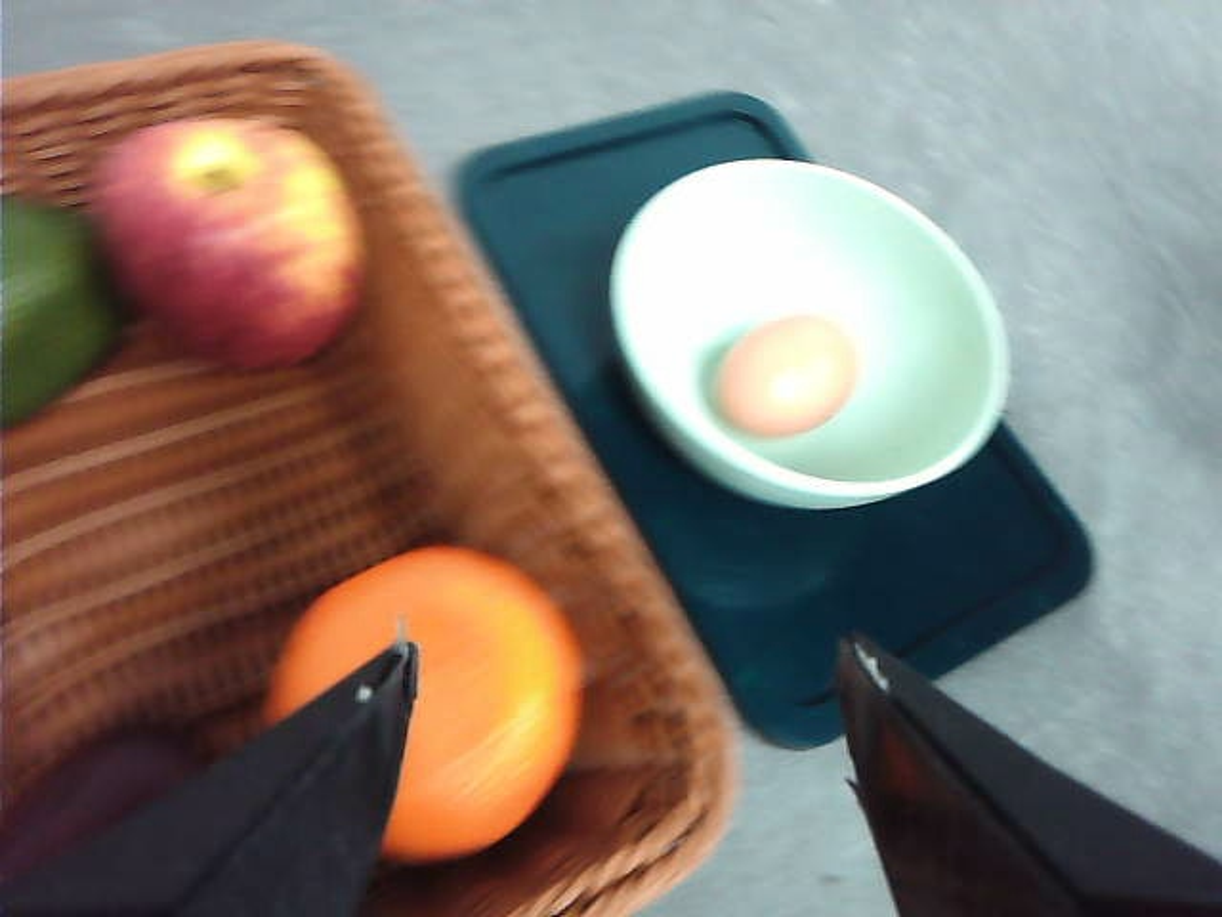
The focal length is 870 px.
Depth-wise, the red apple or the tan egg: which comes first?
The red apple.
The tan egg: how wide?
About 2.3 inches.
